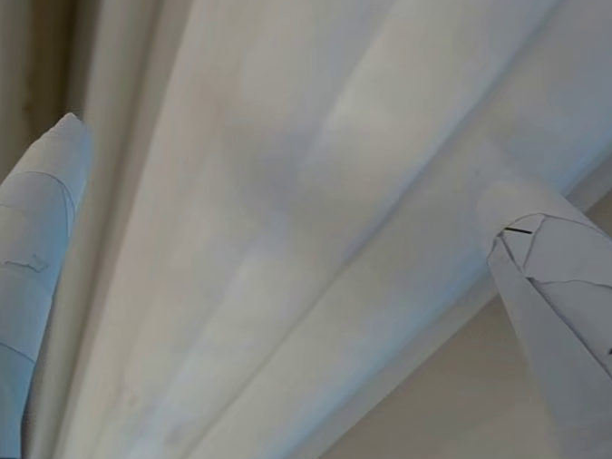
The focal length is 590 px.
Prompt: Checking: how far is the surface at (109, 170) from my camera right now? Reply in plain English.
Response: 35.1 cm.

Prompt: Is the surface at (148, 7) or the surface at (123, 154) the nearer one? Reply in plain English.
Response: It looks like the surface at (148, 7) is nearer.

Prompt: At what distance from the camera does the surface at (119, 96) appear? Reply in plain English.
Response: Approximately 30.9 cm.

Prompt: From the surface at (157, 13), how far is the surface at (123, 154)? Reply in plain English.
Response: Roughly 9.7 cm in a straight line.

